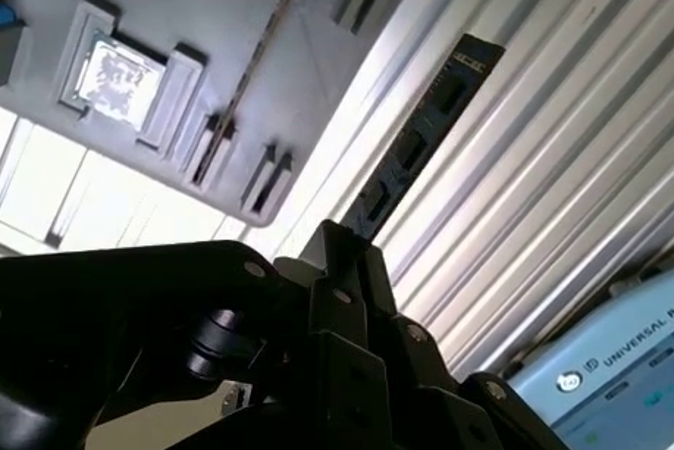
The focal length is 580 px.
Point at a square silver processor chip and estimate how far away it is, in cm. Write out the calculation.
Pixel: (118, 84)
Edge pixels: (84, 66), (153, 99)
Apparent span = sqrt((153 - 84)**2 + (99 - 66)**2) = 76 px
Physical span ~ 3.7 cm
Depth = focal length * physical span / apparent span = 580 * 3.7 / 76 = 28.2 cm
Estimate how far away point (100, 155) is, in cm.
32.7
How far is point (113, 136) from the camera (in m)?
0.315
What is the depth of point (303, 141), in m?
0.326
